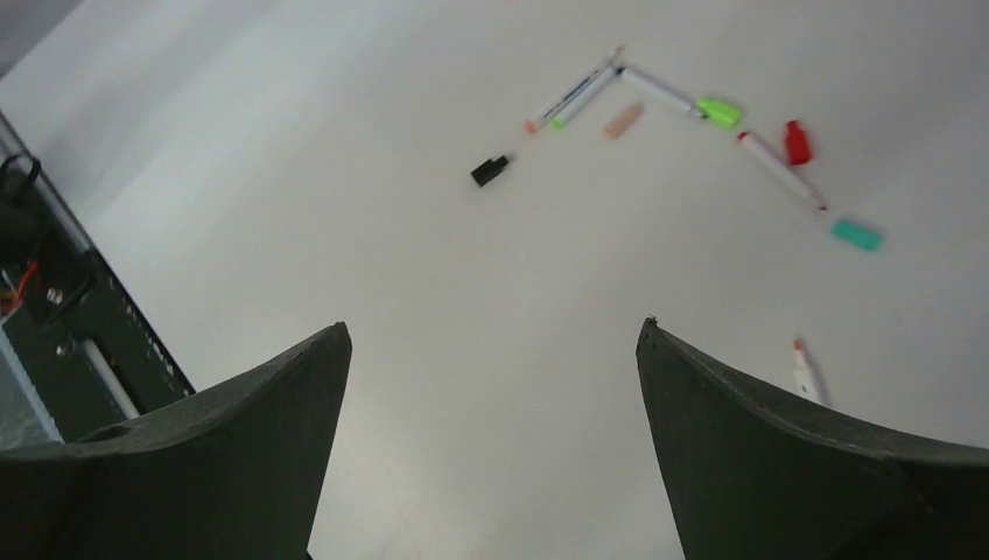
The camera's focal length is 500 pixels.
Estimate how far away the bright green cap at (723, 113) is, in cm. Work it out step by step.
Physical size ≈ 3.7 cm
Opposite edges: (696, 100), (738, 121)
Apparent size = √((738 − 696)² + (121 − 100)²) = 47 px
Distance from the camera = focal length × physical size ÷ apparent size = 500 × 3.7 ÷ 47 = 39.4 cm
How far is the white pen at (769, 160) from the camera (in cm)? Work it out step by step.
Physical size ≈ 8.6 cm
Opposite edges: (739, 133), (824, 210)
Apparent size = √((824 − 739)² + (210 − 133)²) = 115 px
Distance from the camera = focal length × physical size ÷ apparent size = 500 × 8.6 ÷ 115 = 37.4 cm
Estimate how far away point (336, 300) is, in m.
0.441
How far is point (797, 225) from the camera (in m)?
0.377
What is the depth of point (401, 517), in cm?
38.4
